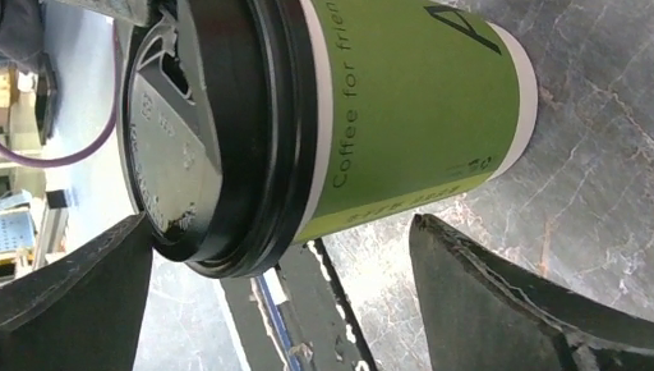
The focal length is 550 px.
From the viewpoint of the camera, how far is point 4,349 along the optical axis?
0.226ft

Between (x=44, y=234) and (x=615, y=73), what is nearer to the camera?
(x=615, y=73)

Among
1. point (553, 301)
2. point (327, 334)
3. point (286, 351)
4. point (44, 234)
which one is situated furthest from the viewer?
point (44, 234)

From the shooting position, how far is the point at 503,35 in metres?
0.18

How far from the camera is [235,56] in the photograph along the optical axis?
110mm

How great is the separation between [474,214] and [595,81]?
0.07 metres

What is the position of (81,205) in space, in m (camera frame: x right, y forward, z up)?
(-0.320, 0.698, -0.026)

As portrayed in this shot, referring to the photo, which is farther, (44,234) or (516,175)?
(44,234)

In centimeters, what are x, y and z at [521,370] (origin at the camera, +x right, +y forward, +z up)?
(2.9, 8.4, -2.7)

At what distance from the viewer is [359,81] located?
123 millimetres

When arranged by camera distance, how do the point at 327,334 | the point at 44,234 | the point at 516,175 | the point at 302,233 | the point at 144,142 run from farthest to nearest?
the point at 44,234 > the point at 327,334 > the point at 516,175 > the point at 144,142 > the point at 302,233

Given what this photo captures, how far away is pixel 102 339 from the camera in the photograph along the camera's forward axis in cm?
10.6

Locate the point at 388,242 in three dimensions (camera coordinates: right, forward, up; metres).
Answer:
(0.027, 0.252, -0.025)

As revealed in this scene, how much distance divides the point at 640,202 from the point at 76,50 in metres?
0.65

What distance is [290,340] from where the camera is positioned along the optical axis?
0.32 m

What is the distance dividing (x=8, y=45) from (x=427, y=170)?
2.571 feet

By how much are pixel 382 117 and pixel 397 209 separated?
3.5 centimetres

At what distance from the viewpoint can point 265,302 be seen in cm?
34.0

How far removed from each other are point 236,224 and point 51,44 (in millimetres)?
761

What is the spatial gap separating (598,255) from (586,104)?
47 millimetres

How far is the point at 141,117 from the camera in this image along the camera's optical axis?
0.495 feet

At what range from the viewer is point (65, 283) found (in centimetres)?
9.2

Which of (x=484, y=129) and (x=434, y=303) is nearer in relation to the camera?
(x=434, y=303)
